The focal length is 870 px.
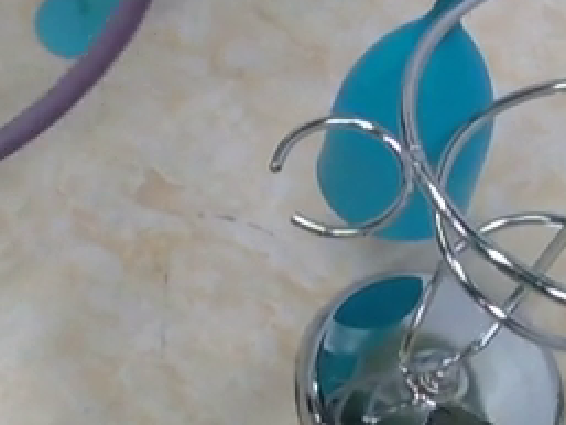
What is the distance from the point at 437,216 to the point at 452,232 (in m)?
0.011

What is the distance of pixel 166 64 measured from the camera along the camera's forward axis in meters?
0.608

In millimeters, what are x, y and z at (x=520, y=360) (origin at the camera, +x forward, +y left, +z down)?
(488, -131, 82)

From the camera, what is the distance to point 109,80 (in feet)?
1.958

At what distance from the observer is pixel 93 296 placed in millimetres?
507

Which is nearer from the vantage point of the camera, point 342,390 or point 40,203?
point 342,390

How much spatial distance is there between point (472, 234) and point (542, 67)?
39.9cm

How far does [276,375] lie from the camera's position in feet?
1.609

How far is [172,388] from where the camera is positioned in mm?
480

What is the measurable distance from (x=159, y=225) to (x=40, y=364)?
0.115m

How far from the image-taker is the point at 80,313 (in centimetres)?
50.0

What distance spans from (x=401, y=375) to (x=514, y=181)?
169mm

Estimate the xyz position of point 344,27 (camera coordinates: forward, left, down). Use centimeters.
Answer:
(63.9, -4.2, -13.0)

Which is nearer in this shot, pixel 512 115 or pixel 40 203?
pixel 40 203

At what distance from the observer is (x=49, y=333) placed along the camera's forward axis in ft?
1.612

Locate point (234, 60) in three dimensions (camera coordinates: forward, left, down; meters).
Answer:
(0.614, 0.035, -0.104)

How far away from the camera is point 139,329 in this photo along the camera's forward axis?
19.61 inches

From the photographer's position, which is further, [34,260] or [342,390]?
[34,260]

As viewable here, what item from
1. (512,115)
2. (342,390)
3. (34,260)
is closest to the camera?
(342,390)

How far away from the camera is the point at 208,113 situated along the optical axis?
58.7 cm

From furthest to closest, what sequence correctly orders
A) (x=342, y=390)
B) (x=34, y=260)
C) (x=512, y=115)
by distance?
1. (x=512, y=115)
2. (x=34, y=260)
3. (x=342, y=390)

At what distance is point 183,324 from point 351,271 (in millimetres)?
107

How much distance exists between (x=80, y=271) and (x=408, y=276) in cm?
19.5
